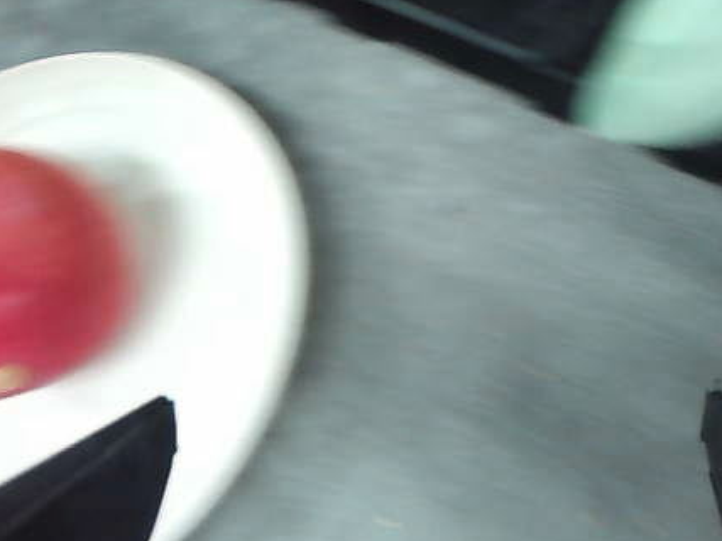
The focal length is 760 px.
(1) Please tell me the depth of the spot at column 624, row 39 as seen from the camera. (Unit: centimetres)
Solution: Approx. 21 centimetres.
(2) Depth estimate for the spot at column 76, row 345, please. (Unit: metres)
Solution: Approx. 0.25 metres.
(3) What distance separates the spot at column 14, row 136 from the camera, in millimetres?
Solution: Approx. 320 millimetres.
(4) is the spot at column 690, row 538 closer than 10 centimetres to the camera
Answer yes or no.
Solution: No.
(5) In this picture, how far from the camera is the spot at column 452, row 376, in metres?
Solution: Approx. 0.25 metres.
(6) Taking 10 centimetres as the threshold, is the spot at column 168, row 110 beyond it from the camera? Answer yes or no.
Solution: Yes.
